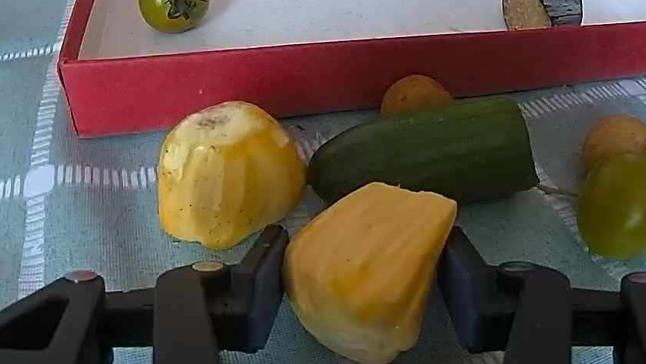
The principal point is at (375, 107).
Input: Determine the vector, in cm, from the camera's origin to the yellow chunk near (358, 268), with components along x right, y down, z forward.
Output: (-0.1, 3.7, 12.4)
